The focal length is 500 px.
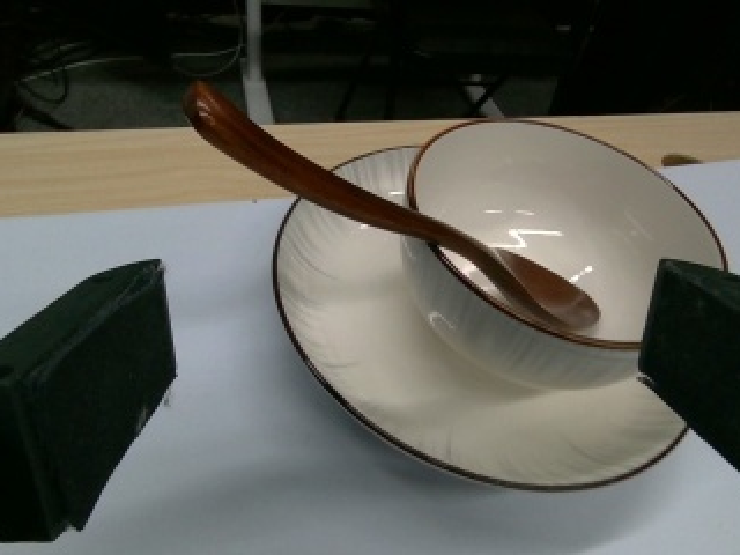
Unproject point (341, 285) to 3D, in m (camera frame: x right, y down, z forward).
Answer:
(-0.013, 0.004, 0.223)

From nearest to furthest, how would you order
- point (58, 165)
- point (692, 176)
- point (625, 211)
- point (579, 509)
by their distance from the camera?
point (579, 509) < point (625, 211) < point (58, 165) < point (692, 176)

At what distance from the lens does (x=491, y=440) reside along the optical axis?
185mm

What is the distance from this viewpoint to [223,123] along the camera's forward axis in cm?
9.9

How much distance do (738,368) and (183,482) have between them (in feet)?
0.528

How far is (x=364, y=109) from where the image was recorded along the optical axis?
1.494m

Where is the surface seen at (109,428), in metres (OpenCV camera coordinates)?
(-0.039, 0.023, 0.075)

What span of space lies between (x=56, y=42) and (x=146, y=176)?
161.9 centimetres

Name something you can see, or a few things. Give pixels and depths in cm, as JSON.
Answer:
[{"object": "white ribbed plate", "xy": [371, 357], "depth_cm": 20.3}, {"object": "wooden strip", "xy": [58, 163], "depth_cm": 29.5}, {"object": "white bowl", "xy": [565, 232], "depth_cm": 21.4}, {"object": "brown spoon", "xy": [371, 209], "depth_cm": 13.0}]

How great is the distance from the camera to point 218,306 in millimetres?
218

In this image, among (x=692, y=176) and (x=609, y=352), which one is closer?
(x=609, y=352)

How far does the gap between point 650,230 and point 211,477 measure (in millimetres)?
188

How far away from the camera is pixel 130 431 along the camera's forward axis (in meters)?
0.081

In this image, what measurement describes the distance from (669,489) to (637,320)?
0.067 m

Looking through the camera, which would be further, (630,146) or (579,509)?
(630,146)

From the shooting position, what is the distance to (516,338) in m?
0.147

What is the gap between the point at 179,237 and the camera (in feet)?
0.793

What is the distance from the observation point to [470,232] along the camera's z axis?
211 mm
